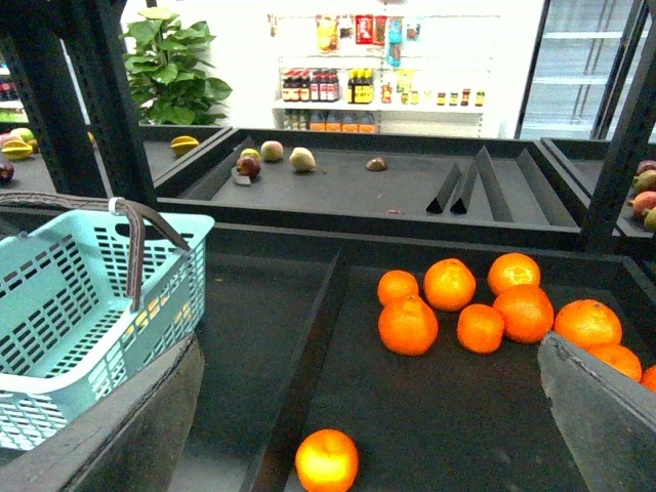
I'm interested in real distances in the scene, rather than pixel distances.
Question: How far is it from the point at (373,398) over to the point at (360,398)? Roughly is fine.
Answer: Just about 2 cm.

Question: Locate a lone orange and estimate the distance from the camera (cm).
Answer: (326,461), 46 cm

